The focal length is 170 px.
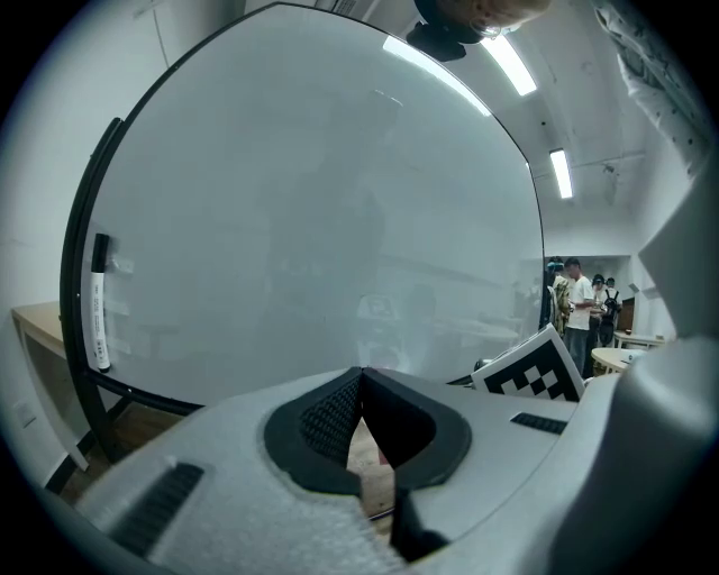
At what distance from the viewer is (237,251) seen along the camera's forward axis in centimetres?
13.1

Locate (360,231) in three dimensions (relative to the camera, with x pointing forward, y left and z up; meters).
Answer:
(0.178, 0.000, 0.058)

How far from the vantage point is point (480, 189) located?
0.932ft

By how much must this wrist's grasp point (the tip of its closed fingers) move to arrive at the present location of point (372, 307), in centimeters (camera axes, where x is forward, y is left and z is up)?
(7.6, -0.6, 2.9)

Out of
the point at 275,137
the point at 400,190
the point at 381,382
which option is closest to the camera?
the point at 381,382

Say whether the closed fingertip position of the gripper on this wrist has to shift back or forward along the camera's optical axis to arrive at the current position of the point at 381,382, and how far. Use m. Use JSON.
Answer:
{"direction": "back", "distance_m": 0.026}

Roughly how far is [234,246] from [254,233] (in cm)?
2.2

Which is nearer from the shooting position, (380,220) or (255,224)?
(255,224)

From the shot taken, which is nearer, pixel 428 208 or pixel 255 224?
pixel 255 224

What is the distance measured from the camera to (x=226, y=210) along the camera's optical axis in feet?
0.407

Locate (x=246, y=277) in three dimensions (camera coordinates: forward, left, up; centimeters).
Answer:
(13.5, 10.1, 0.7)

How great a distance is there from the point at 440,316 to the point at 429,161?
0.242 meters

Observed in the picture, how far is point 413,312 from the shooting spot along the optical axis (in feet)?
0.691

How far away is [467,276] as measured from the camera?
258 millimetres

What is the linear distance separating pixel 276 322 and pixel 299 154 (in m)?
0.174

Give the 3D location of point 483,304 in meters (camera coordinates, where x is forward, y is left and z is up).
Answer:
(0.284, -0.239, -0.038)

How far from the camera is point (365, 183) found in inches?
7.03

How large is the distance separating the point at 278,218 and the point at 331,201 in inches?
2.25

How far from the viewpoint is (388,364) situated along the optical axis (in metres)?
0.196

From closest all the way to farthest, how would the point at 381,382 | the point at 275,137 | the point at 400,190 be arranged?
the point at 381,382 < the point at 275,137 < the point at 400,190

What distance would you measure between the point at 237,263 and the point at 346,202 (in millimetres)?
123

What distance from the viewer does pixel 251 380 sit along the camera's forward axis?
136 mm

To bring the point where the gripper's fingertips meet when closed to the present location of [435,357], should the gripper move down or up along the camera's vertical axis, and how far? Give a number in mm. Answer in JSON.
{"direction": "down", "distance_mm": 55}

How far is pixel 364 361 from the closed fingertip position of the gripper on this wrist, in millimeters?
80

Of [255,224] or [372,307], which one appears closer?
[255,224]

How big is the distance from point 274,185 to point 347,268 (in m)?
0.111

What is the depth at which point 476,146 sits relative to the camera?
0.964ft
